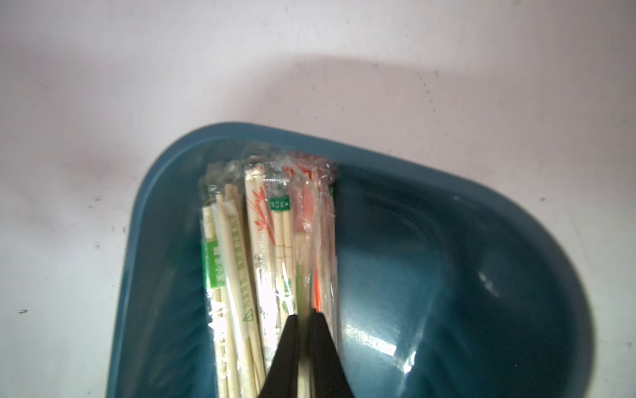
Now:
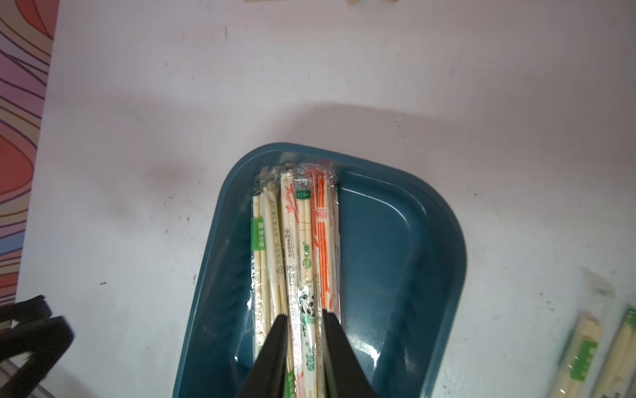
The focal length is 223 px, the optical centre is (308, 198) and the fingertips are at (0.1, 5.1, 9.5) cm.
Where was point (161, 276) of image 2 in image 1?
[95, 304]
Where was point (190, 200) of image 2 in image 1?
[124, 204]
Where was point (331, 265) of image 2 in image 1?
[325, 305]
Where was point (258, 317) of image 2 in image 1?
[222, 379]
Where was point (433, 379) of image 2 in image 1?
out of view
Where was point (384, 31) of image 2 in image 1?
out of view
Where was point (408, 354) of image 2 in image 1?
out of view
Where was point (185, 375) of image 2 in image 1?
out of view
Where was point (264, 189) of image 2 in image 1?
[217, 198]
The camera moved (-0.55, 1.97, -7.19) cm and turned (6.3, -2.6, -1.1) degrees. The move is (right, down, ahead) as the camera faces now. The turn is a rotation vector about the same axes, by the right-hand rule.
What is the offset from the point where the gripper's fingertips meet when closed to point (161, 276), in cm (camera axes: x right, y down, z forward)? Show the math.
In image 1: (95, 304)
Lens distortion: small
Corrected for the turn = (95, 304) rotated by (-6.3, 2.6, 1.1) degrees = (100, 326)
Shift in x = 100 − 161 = -61 px
Pixels from centre = 100 − 308 = -208 px
Depth = (focal length × move right − pixels from centre × move ahead) / shift = (223 × (-0.55) − (-208) × (-7.19)) / (-61) = (-122.65 − 1495.52) / (-61) = -1618.17 / (-61) = 26.5 cm
Right of the camera ≈ -17.5 cm
Down from the camera ≈ 8.6 cm
Offset = (right, down, depth) − fingertips = (-17.5, 8.6, 26.5) − (0.1, 5.1, 9.5) = (-17.6, 3.5, 17.0) cm
Is that point where the fingertips would close? no
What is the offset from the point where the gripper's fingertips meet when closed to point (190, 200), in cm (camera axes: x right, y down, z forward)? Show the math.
In image 1: (124, 204)
Lens distortion: small
Corrected for the turn = (124, 204) rotated by (-6.3, 2.6, 1.1) degrees = (139, 225)
Shift in x = 139 − 190 = -51 px
Pixels from centre = 139 − 308 = -169 px
Depth = (focal length × move right − pixels from centre × move ahead) / shift = (223 × (-0.55) − (-169) × (-7.19)) / (-51) = (-122.65 − 1215.11) / (-51) = -1337.76 / (-51) = 26.2 cm
Right of the camera = (x − centre x) × depth / focal length = (190 − 308) × 26.2 / 223 = -13.9 cm
Down from the camera = (y − centre y) × depth / focal length = (200 − 198) × 26.2 / 223 = 0.2 cm
Offset = (right, down, depth) − fingertips = (-13.9, 0.2, 26.2) − (0.1, 5.1, 9.5) = (-14.0, -4.9, 16.7) cm
Is that point where the fingertips would close? no
